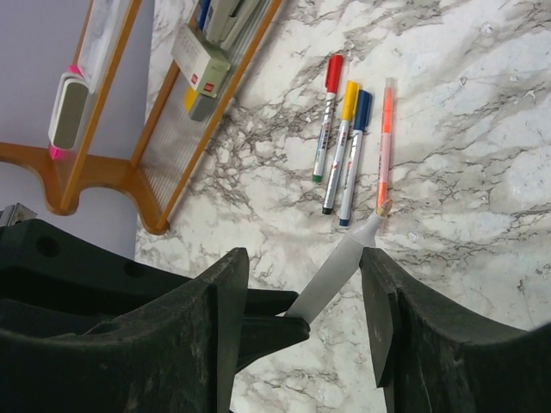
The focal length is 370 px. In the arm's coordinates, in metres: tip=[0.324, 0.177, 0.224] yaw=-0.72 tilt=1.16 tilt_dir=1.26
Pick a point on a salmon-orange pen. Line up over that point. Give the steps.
Salmon-orange pen: pixel (384, 146)
Going straight down, the gripper lands at: (332, 254)
Offset right in the image ≈ -0.085 m (measured parallel to the ground, though from here the point appears right of the landing spot)
Offset up in the image ≈ 0.105 m
Image right, in the arm's axes = (cos(yaw), sin(yaw)) = (cos(-0.72), sin(-0.72)) = (0.752, -0.659)
Image up, in the arm's axes = (-sin(yaw), cos(yaw)) = (0.659, 0.752)
Move = offset right * image right + offset up * image up = -0.085 * (0.752, -0.659) + 0.105 * (0.659, 0.752) = (0.005, 0.135) m
New position = tip + move = (0.324, 0.177) + (0.005, 0.135) = (0.329, 0.312) m
Distance to move = sqrt(0.005^2 + 0.135^2) = 0.135 m
Lined up already (within 0.02 m)? 0.135 >= 0.02, so no
